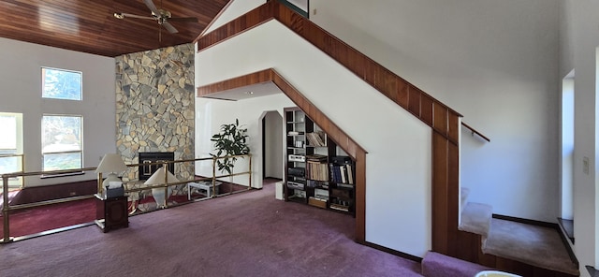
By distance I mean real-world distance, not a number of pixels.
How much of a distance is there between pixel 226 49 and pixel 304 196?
335cm

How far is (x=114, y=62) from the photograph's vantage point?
25.8 feet

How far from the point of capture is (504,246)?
8.36ft

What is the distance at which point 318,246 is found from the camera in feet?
10.3

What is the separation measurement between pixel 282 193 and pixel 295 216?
43.3 inches

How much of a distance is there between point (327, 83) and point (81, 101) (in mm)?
7584

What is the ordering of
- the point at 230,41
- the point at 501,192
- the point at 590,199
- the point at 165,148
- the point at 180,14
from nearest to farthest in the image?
1. the point at 590,199
2. the point at 501,192
3. the point at 230,41
4. the point at 180,14
5. the point at 165,148

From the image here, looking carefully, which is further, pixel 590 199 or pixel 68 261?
pixel 68 261

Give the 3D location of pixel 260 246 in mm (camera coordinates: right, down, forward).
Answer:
(-469, 1305, 3127)

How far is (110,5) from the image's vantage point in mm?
5371

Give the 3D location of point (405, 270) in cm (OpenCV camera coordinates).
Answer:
(106, 132, 258)

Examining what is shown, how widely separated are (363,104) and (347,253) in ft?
5.70

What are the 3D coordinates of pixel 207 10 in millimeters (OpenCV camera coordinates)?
(-2179, -3020, 6121)

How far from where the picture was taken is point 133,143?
7742mm

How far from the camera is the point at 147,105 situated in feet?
25.0

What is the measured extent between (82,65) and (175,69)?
8.42 feet

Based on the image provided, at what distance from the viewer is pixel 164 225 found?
3.86 metres

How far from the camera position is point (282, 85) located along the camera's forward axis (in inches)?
153

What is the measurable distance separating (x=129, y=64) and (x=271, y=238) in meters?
7.35

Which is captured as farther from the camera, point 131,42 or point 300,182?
point 131,42

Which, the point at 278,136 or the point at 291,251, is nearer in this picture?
the point at 291,251

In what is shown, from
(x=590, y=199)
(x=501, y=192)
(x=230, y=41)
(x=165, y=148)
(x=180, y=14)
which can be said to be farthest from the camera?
(x=165, y=148)

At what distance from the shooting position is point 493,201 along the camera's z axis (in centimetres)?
340
